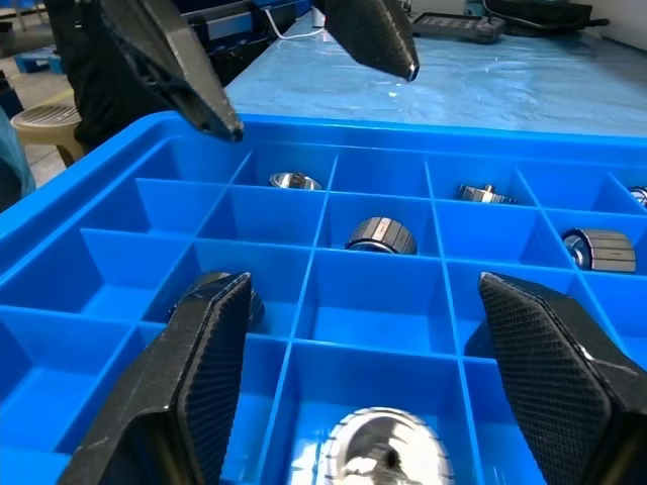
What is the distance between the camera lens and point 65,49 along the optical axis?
35.57 inches

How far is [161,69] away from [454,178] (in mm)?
179

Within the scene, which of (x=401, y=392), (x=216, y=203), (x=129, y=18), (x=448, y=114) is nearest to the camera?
(x=129, y=18)

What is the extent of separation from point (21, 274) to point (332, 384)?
12.2 centimetres

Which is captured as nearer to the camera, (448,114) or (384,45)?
(384,45)

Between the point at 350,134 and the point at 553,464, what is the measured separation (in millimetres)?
190

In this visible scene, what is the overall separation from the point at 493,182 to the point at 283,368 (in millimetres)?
174

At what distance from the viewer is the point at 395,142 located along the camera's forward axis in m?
0.23

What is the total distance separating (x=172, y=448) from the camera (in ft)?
0.20

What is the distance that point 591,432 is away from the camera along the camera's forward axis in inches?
2.40

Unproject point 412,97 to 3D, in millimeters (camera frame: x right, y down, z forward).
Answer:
(116, -176, 476)

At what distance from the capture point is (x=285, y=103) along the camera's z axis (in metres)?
0.45

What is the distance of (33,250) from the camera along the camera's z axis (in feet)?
0.51

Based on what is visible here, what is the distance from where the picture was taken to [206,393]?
2.65 inches

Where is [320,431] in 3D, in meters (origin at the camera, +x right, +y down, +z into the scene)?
(0.002, 0.065, 0.137)

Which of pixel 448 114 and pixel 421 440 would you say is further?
pixel 448 114

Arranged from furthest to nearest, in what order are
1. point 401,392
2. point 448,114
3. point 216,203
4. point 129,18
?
1. point 448,114
2. point 216,203
3. point 401,392
4. point 129,18

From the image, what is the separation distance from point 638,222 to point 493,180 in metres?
0.07

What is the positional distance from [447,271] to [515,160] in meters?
0.11

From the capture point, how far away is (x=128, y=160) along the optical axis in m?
0.22

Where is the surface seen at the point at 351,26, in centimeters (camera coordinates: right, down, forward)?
(1.2, -7.3, 13.3)

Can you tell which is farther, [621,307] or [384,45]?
[621,307]

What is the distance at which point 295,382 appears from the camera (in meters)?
0.14
